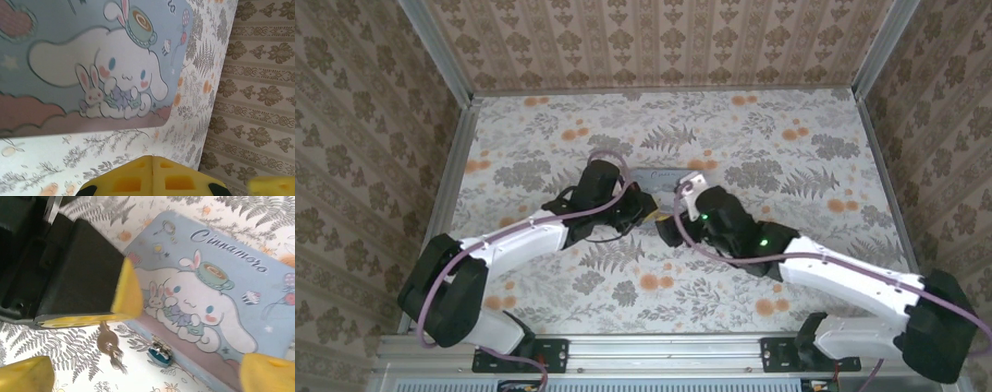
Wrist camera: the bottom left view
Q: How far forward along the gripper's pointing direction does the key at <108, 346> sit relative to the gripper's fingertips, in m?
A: 0.14 m
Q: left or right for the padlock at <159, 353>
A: right
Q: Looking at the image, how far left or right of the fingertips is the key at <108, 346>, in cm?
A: left 4 cm
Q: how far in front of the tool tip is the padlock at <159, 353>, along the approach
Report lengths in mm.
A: 106 mm
